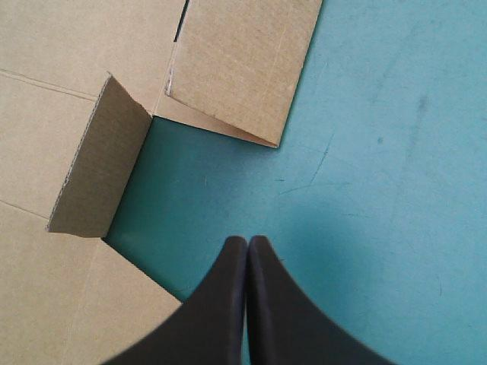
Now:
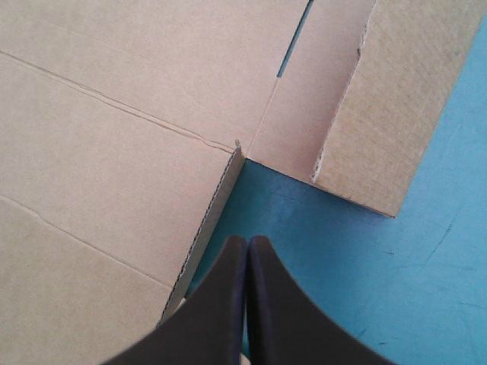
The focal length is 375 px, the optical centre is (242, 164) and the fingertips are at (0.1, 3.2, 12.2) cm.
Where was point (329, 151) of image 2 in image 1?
[179, 68]
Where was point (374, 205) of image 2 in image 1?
[247, 128]
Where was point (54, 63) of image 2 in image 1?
out of view
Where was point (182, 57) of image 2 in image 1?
[92, 35]
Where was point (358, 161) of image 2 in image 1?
[215, 82]
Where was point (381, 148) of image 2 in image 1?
[240, 75]
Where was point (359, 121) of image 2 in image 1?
[207, 46]
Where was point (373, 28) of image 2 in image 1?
out of view
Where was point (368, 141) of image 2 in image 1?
[222, 65]
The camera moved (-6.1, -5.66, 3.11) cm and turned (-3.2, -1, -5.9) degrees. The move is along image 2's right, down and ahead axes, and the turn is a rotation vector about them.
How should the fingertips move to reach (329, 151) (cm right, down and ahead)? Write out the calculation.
Same point in image 1: (179, 68)
Lens distortion: small
Corrected for the turn = (179, 68) rotated by (3.2, 1, 5.9) degrees = (196, 40)
Disparity in x = 196 − 329 = -133 px
Pixels from centre = 196 − 242 = -46 px
Depth = (focal length × move right − pixels from centre × move ahead) ÷ disparity = (375 × (-6.1) − (-46) × 3.11) ÷ (-133) = (-2287.5 − (-143.06)) ÷ (-133) = -2144.44 ÷ (-133) = 16.1 cm
Right of the camera = (x − centre x) × depth ÷ focal length = (329 − 242) × 16.1 ÷ 375 = 3.7 cm
Down from the camera = (y − centre y) × depth ÷ focal length = (151 − 164) × 16.1 ÷ 375 = -0.6 cm
From the fingertips = (right, down, depth) − fingertips = (3.7, -0.6, 16.1) − (0.1, 3.2, 12.2) = (3.6, -3.8, 3.9) cm
Between the fingers? no
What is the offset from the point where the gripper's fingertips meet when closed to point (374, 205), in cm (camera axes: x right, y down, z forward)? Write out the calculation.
Same point in image 1: (247, 128)
Lens distortion: small
Corrected for the turn = (247, 128) rotated by (3.2, 1, 5.9) degrees = (258, 108)
Disparity in x = 258 − 374 = -116 px
Pixels from centre = 258 − 242 = 16 px
Depth = (focal length × move right − pixels from centre × move ahead) ÷ disparity = (375 × (-6.1) − 16 × 3.11) ÷ (-116) = (-2287.5 − 49.76) ÷ (-116) = -2337.26 ÷ (-116) = 20.1 cm
Right of the camera = (x − centre x) × depth ÷ focal length = (374 − 242) × 20.1 ÷ 375 = 7.1 cm
Down from the camera = (y − centre y) × depth ÷ focal length = (205 − 164) × 20.1 ÷ 375 = 2.2 cm
From the fingertips = (right, down, depth) − fingertips = (7.1, 2.2, 20.1) − (0.1, 3.2, 12.2) = (7.0, -1.0, 7.9) cm
Between the fingers? no
